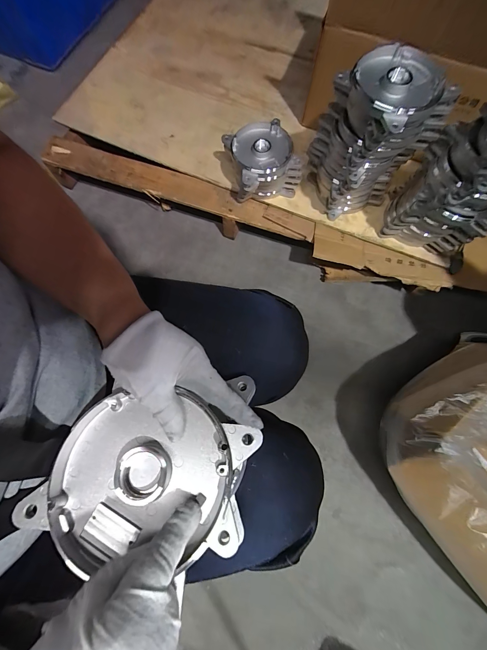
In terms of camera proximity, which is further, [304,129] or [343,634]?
[304,129]

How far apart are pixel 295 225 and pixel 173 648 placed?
2.265 feet

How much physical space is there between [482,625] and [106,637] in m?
0.77

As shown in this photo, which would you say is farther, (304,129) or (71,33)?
(71,33)

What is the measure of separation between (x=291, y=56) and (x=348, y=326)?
0.82 m

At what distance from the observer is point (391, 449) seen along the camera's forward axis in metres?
0.49

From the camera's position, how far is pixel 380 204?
66.0cm

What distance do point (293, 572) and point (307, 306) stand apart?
577mm

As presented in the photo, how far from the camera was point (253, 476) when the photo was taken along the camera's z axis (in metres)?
0.26

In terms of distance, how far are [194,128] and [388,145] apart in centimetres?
50.7

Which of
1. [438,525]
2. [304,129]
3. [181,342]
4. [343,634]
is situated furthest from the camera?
[304,129]

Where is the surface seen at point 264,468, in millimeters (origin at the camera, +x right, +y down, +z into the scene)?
(20, 141, 268)

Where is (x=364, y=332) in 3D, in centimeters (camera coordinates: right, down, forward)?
(30.7, 1.8, 69.3)

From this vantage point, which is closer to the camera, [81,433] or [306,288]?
[81,433]

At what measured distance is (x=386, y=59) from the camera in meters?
0.44

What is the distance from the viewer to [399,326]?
698mm

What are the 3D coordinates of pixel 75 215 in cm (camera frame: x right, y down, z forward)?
(-15.9, -10.3, 25.7)

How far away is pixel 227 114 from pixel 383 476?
97.0 centimetres

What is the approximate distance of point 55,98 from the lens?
98.0cm

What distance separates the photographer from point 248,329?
297 mm

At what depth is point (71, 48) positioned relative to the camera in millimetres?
945

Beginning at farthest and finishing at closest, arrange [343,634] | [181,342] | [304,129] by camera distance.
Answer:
[304,129]
[343,634]
[181,342]

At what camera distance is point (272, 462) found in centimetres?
27.1
